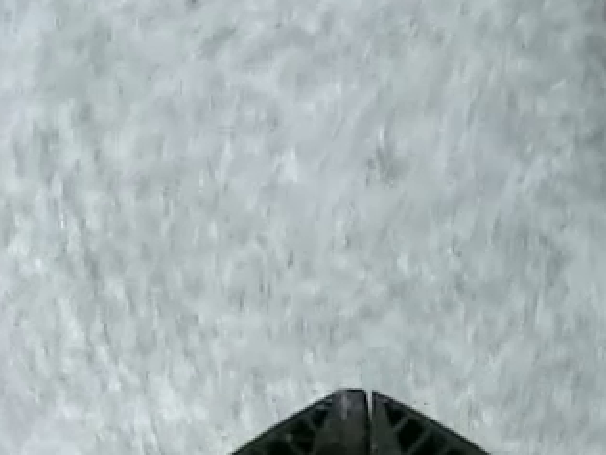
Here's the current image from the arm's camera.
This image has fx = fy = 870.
Please tell me the depth of the spot at pixel column 363, row 450 as seen from the camera. I need it in centimetres. Reply in plain English.

Approximately 12.5 cm.

I'd like the distance from the camera to the spot at pixel column 363, row 210. I need it in centimetres. Reply in plain English.

Maybe 24.5 cm.

In the actual world, the spot at pixel column 363, row 210 is how far from the spot at pixel column 432, row 144 (centimetres)? Reply in plain English.

They're about 2.7 cm apart.

